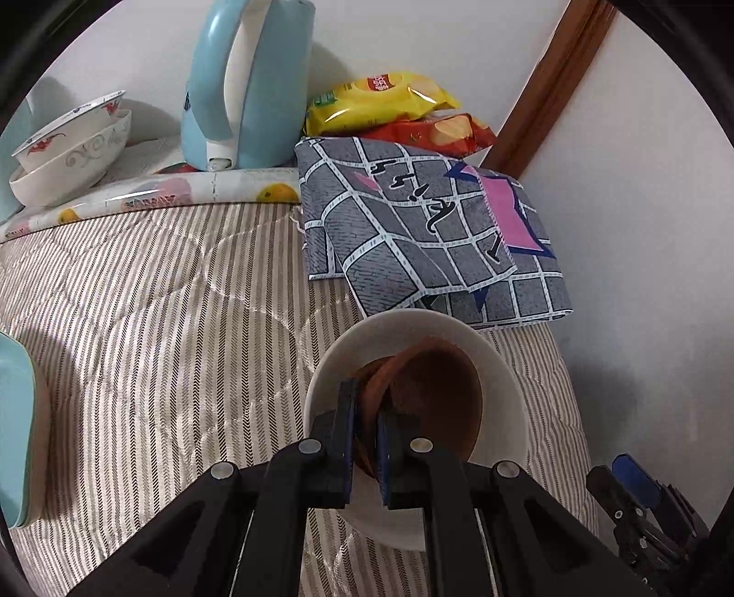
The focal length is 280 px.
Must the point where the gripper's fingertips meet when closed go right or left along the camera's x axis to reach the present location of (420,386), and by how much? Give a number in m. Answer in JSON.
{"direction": "right", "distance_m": 0.028}

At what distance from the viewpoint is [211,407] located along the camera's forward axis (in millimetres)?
147

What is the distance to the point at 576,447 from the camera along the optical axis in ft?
0.669

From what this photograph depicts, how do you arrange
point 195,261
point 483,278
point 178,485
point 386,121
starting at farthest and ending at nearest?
point 386,121
point 483,278
point 195,261
point 178,485

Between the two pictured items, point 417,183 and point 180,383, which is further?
point 417,183

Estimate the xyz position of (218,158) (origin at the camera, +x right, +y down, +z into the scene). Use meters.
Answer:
(-0.139, -0.155, 0.213)

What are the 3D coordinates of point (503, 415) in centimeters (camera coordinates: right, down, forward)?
(8.2, 5.5, 14.2)

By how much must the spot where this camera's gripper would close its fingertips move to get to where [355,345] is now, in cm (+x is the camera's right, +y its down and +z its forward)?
(-0.3, -2.2, 0.5)

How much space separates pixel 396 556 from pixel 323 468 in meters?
0.124

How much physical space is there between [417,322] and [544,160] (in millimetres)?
446

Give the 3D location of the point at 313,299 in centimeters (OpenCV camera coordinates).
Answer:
(-3.6, -1.5, 20.6)

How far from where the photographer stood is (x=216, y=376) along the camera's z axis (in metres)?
0.158

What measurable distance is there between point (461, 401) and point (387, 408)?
0.162 ft

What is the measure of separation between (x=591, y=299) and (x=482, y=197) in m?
0.250

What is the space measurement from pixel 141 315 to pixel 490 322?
0.948ft

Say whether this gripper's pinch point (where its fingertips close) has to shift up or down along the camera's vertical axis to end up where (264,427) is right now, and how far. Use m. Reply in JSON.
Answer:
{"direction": "down", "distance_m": 0.029}

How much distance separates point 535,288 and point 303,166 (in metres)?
0.243

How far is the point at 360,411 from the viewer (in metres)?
0.102

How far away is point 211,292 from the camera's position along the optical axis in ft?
0.608

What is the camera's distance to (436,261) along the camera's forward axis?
20.1 cm

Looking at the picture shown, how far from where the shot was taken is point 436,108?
9.73 inches

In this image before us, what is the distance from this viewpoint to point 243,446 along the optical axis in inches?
5.62

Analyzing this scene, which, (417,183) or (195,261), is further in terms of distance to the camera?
(417,183)

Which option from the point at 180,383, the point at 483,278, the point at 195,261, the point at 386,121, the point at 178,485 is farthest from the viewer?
the point at 386,121

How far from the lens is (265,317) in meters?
0.188

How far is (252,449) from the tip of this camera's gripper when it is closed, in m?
0.077

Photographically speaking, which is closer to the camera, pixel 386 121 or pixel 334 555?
pixel 334 555
